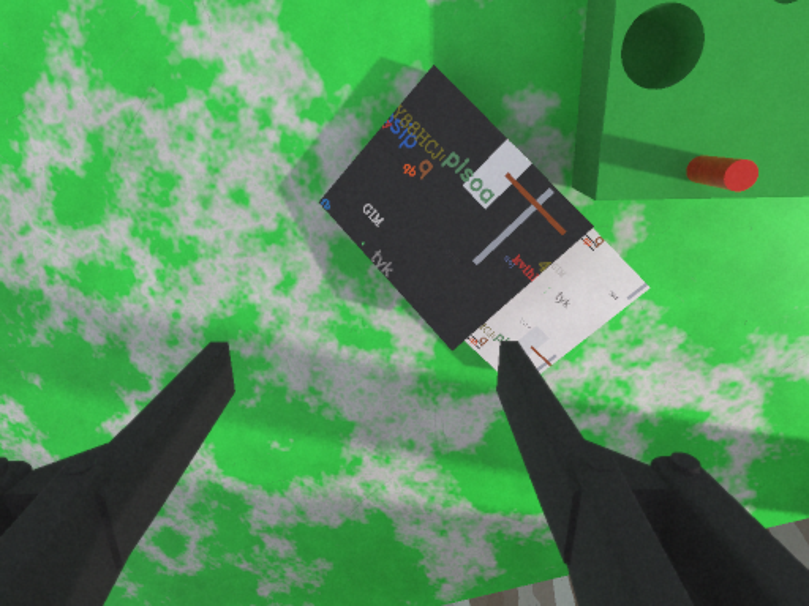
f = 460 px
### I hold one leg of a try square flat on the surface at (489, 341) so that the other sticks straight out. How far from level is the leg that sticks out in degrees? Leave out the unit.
90

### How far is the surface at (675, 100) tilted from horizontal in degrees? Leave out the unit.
0

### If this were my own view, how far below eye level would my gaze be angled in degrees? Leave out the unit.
68

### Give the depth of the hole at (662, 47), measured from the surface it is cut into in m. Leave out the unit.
0.040

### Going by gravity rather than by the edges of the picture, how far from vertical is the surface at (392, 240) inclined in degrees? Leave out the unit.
74

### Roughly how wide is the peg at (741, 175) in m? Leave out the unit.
0.015

